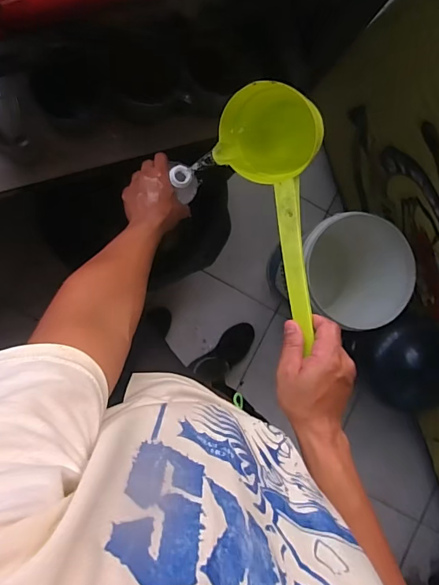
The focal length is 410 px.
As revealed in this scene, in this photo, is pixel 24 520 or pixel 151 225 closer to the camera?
pixel 24 520

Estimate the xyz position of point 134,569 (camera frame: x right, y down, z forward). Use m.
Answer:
(-0.039, 0.123, 0.194)

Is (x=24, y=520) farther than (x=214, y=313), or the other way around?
(x=214, y=313)

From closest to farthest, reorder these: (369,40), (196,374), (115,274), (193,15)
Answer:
(115,274) → (193,15) → (369,40) → (196,374)

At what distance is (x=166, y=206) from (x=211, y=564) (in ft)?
1.496

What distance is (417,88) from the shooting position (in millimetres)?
1026

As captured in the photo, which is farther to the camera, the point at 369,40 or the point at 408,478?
the point at 408,478

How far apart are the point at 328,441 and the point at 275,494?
12.1 cm

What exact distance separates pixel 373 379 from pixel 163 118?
0.909 meters

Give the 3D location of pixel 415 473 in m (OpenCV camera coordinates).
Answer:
(0.705, 0.650, 1.666)

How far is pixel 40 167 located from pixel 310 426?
0.670 m

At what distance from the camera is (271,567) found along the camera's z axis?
249mm

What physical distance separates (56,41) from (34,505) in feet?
2.134

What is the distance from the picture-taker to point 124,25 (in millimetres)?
592

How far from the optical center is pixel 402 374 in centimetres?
116.5

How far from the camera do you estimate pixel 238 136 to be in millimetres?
552

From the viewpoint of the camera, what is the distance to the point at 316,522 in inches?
13.66

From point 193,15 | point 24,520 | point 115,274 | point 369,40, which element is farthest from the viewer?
point 369,40

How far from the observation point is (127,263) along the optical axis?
17.57 inches

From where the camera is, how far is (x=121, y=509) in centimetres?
22.5

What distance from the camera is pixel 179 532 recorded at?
22.5 cm

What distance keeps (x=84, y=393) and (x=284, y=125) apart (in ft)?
1.497

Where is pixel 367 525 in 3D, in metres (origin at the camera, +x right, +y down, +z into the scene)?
(0.137, 0.218, 0.433)
